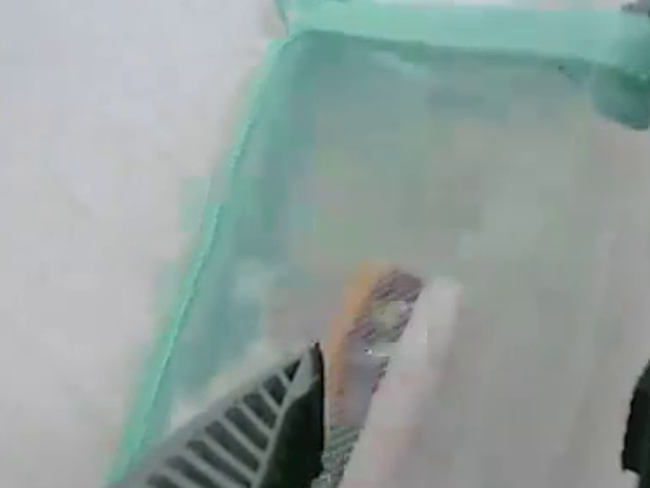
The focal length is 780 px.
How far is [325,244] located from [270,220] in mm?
25

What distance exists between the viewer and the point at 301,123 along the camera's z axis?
0.249 metres

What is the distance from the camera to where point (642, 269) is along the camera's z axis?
0.228 m

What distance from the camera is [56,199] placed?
258mm

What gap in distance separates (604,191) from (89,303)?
0.164 m

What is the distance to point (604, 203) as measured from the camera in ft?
0.751

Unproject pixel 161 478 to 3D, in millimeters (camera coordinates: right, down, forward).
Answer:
(-20, 29, 98)

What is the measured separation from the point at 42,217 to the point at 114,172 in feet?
0.091

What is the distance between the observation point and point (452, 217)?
219 mm

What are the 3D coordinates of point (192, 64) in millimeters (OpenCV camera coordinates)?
(-43, -58, 255)

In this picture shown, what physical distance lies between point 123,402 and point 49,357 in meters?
0.029

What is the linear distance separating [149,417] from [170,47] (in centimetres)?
11.8

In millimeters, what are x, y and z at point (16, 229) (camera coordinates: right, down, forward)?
(-99, -5, 260)

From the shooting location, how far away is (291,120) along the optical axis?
0.820 feet

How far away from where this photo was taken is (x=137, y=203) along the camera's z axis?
254mm

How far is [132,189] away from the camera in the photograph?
25.5cm

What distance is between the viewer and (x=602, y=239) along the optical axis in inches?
8.97
